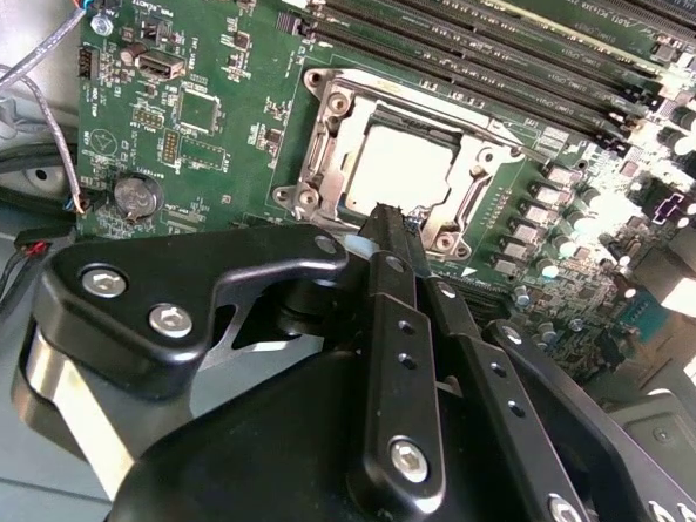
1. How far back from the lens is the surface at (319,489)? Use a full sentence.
The distance from the camera to the surface at (319,489) is 62 mm.
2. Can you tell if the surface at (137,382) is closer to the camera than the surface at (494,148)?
Yes
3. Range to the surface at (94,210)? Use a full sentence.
The z-distance from the camera to the surface at (94,210) is 221 mm.
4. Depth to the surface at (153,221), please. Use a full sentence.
From the viewpoint of this photo, the surface at (153,221) is 235 mm away.
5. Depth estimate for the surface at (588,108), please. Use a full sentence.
The surface at (588,108) is at a depth of 192 mm.
